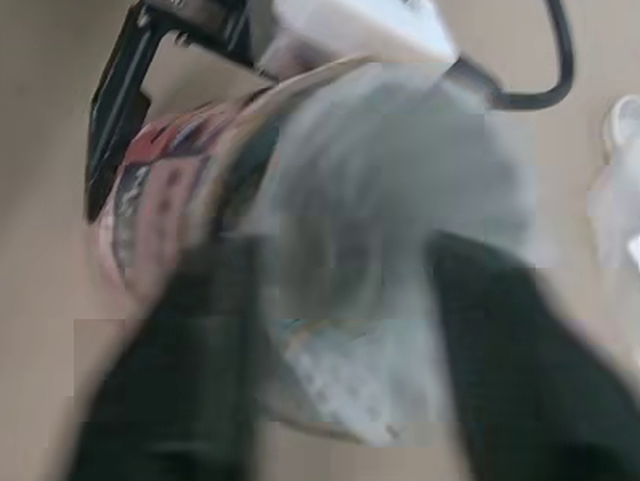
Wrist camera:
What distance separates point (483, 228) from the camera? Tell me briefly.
Along the camera's viewing axis, point (483, 228) is 10.9 cm out.
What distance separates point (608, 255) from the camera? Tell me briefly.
Along the camera's viewing axis, point (608, 255) is 42.0 cm out.
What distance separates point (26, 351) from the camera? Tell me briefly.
Along the camera's viewing axis, point (26, 351) is 20.3 cm out.
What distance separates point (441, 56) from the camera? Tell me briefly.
Along the camera's viewing axis, point (441, 56) is 14.4 cm out.
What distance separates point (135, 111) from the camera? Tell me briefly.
Along the camera's viewing axis, point (135, 111) is 20.0 cm out.
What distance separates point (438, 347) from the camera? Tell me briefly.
Along the camera's viewing axis, point (438, 347) is 8.5 cm out.
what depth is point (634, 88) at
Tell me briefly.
The range from the camera to point (634, 88) is 51.8 cm.
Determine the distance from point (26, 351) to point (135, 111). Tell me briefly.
Measured in 3D, the distance from point (26, 351) to point (135, 111) is 8.6 cm.
